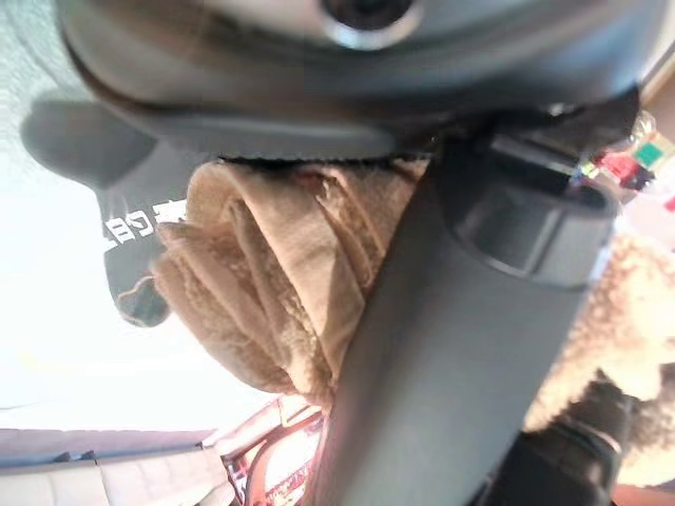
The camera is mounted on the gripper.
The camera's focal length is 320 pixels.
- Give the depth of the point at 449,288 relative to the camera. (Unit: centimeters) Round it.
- about 5 cm
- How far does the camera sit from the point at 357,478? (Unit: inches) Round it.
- about 3 in
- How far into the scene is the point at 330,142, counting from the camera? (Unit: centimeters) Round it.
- about 6 cm
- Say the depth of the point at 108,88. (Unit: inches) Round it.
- about 2 in
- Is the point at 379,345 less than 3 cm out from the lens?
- no
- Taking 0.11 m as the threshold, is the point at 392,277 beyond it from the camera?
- no
